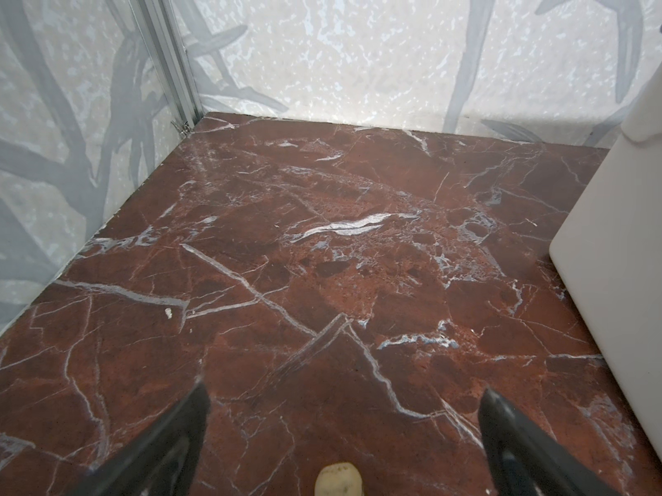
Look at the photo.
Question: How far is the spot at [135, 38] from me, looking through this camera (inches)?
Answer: Approximately 13.6 inches.

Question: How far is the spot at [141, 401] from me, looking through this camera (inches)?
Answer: Approximately 6.6 inches.

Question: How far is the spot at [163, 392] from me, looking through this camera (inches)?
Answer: Approximately 6.7 inches.

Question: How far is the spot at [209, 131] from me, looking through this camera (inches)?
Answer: Approximately 14.4 inches.

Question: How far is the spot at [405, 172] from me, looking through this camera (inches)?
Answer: Approximately 12.4 inches.

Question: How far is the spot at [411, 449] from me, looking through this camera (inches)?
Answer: Approximately 5.9 inches.

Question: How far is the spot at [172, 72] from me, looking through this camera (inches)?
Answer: 15.1 inches, roughly.

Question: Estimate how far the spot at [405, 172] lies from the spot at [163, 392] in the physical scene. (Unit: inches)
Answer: 11.2 inches or so.

